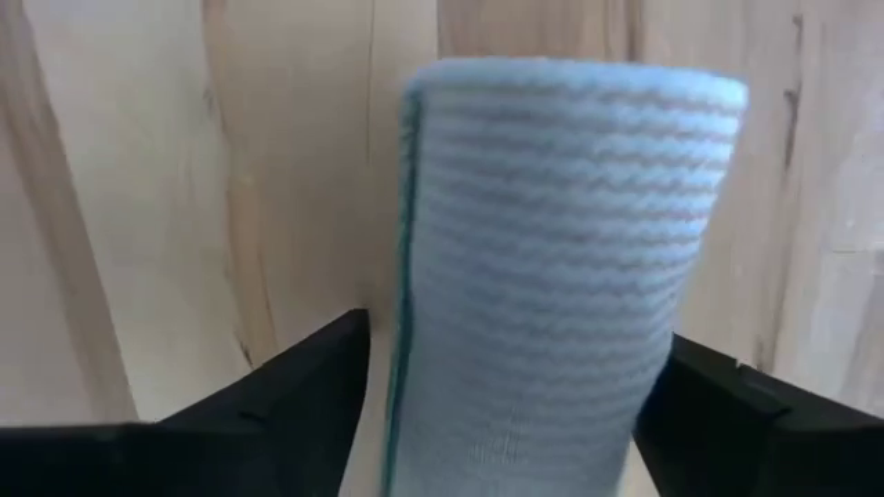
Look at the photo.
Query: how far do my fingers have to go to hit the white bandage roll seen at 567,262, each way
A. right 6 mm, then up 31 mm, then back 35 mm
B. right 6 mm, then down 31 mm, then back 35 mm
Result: A
